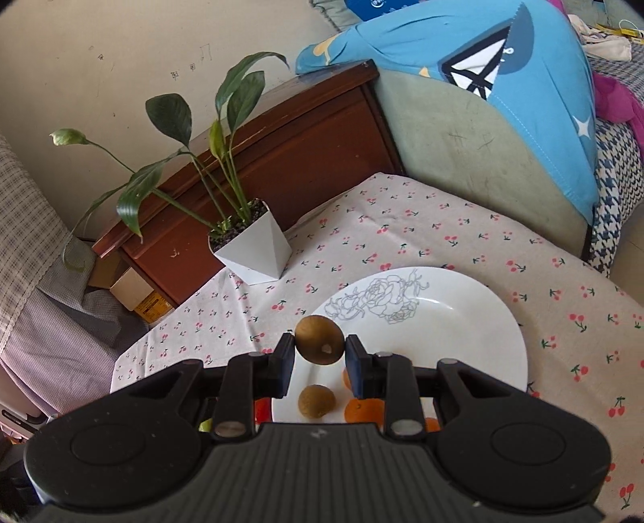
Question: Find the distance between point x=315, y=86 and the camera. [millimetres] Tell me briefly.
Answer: Point x=315, y=86 sits 357mm from the camera.

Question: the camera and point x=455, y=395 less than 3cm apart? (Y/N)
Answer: N

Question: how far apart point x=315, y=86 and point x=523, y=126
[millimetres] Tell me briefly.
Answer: The 3D distance between point x=315, y=86 and point x=523, y=126 comes to 272mm.

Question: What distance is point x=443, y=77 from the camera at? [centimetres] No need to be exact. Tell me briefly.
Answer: Relative to the camera, point x=443, y=77 sits at a depth of 26cm.

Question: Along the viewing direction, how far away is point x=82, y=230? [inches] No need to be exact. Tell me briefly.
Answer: The range from the camera to point x=82, y=230 is 27in.

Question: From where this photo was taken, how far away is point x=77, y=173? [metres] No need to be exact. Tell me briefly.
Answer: From the viewpoint of this photo, point x=77, y=173 is 0.61m away.

